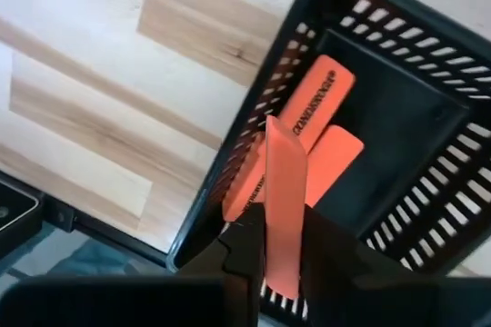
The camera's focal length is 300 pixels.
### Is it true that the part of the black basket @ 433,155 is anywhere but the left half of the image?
yes

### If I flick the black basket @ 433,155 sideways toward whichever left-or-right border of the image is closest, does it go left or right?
right

